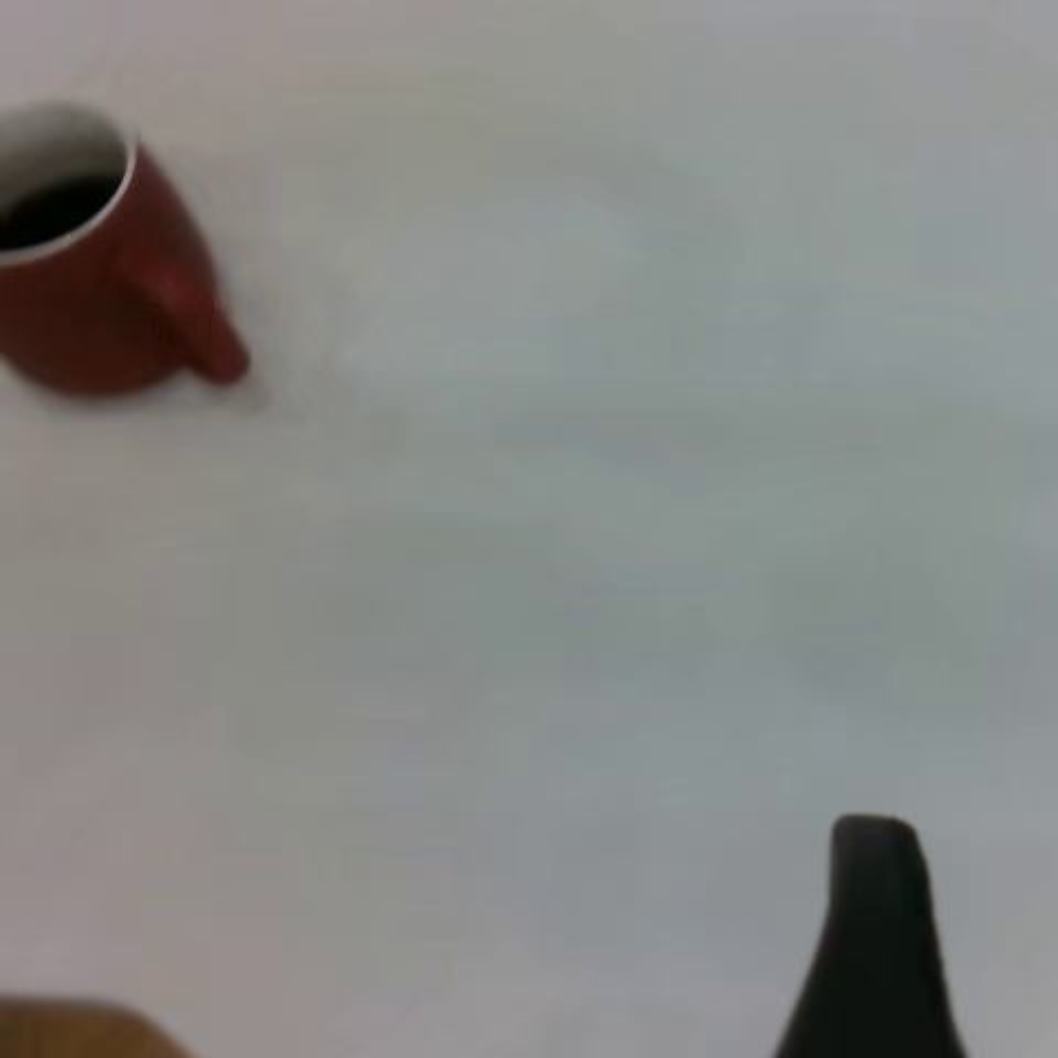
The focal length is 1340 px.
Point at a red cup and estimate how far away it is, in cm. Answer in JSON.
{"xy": [111, 309], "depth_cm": 51.7}
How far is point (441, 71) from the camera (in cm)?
65.2
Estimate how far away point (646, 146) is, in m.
0.632
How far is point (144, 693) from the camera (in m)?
0.504
